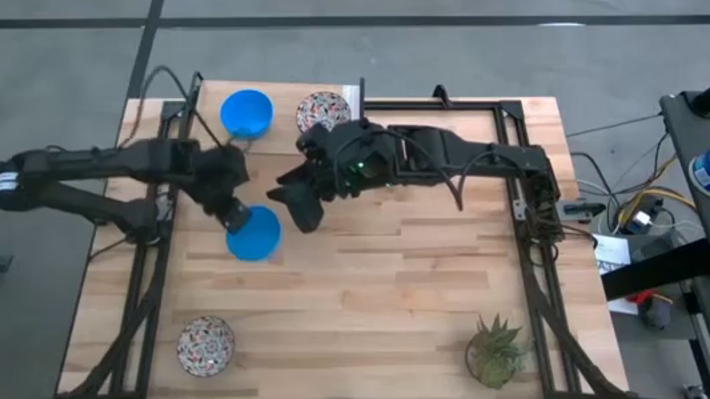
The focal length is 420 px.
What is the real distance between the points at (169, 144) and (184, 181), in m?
0.067
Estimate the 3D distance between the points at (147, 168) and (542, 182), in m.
0.621
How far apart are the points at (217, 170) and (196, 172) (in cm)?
3.5
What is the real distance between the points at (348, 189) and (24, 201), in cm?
53.0
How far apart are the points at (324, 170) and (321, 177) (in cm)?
1.7
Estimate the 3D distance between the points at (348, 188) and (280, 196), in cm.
11.0
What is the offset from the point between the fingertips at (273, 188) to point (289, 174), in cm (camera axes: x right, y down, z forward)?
2.5, -2.1, 0.4
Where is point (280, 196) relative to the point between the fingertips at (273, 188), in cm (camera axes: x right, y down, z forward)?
1.5, 1.0, -3.5
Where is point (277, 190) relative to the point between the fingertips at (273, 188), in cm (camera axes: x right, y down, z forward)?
1.1, 0.2, -3.9
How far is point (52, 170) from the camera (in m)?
0.664
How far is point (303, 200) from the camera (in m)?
0.563
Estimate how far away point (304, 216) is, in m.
0.571
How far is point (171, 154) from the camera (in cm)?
70.7
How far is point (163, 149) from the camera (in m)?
0.701
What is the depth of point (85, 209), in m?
0.806
